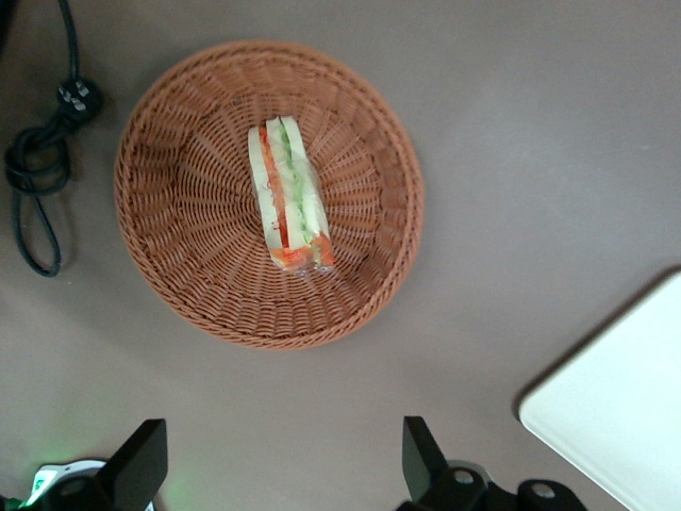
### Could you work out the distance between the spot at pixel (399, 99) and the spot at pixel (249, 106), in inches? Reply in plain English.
Measured in 3D, the distance from the spot at pixel (399, 99) to the spot at pixel (249, 106) is 5.8 inches.

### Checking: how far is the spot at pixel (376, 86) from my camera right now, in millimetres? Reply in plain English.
The spot at pixel (376, 86) has a depth from the camera of 403 millimetres.

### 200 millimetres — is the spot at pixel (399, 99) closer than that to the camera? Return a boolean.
false

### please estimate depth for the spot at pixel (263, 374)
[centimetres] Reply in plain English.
The distance from the camera to the spot at pixel (263, 374) is 51.2 centimetres.

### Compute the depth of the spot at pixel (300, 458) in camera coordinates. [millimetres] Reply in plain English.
The distance between the lens and the spot at pixel (300, 458) is 550 millimetres.

